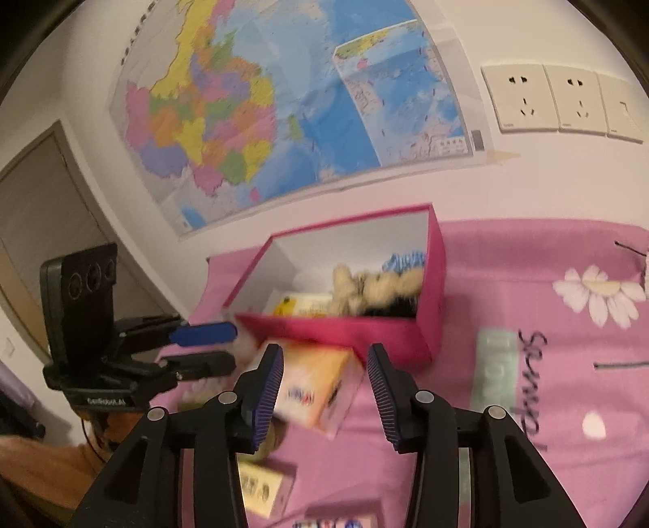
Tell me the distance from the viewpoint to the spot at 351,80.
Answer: 24.4 centimetres
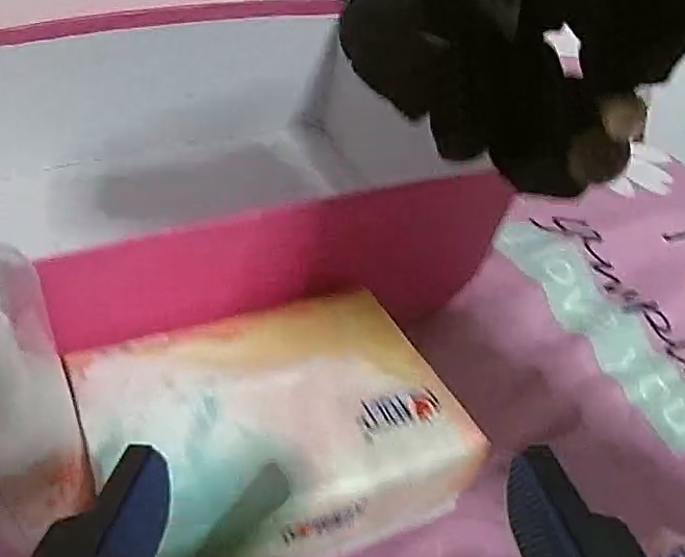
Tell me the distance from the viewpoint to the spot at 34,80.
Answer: 28.3 centimetres
